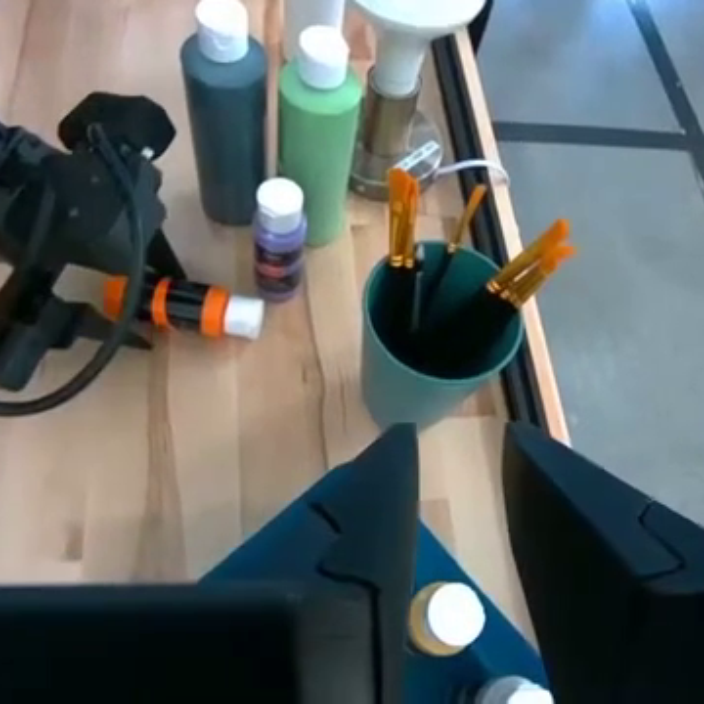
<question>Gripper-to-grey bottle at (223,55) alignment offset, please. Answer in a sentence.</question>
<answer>In the plane perpendicular to the gripper's axis, the tool must move to align with the grey bottle at (223,55) by 0.118 metres left and 0.084 metres up.</answer>
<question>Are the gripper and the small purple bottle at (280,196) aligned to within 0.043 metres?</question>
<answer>no</answer>
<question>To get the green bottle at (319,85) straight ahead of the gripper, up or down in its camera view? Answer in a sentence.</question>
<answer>To be aimed dead at the green bottle at (319,85), I should move in my camera view up.</answer>
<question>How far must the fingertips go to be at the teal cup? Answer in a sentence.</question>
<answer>From the end effector fingertips to the teal cup it is 0.232 metres.</answer>
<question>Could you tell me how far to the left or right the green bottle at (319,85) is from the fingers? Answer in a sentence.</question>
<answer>Taken left-right from the claw, the green bottle at (319,85) is located 0.064 metres left.</answer>
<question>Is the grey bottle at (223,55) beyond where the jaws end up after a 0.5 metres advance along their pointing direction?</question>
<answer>no</answer>
